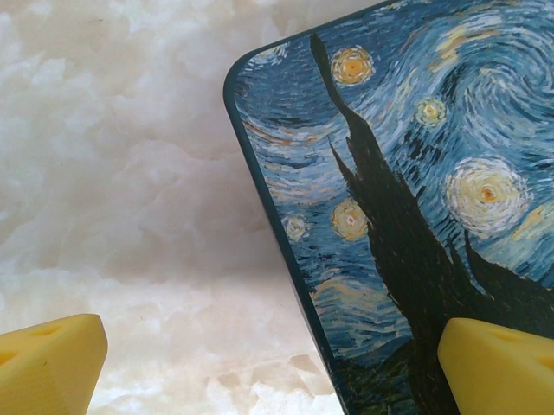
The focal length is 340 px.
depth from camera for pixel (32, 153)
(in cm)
18.3 cm.
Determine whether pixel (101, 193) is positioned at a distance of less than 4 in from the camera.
No.
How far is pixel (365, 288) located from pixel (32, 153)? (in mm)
187 mm.
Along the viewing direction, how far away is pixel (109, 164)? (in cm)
18.1 cm.
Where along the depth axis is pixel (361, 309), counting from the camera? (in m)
0.096 m.
